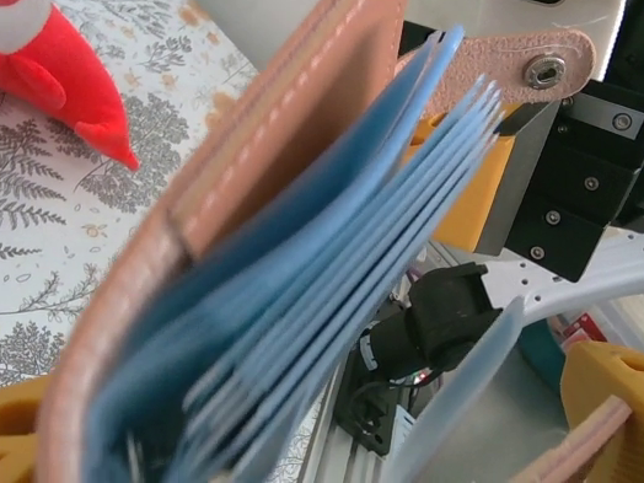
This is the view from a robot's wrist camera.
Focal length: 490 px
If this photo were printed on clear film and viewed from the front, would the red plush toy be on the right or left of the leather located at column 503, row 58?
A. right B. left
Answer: B
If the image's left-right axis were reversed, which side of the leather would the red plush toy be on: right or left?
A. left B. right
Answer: B
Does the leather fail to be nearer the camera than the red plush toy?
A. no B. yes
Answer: A
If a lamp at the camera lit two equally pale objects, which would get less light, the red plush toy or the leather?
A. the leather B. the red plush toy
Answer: B
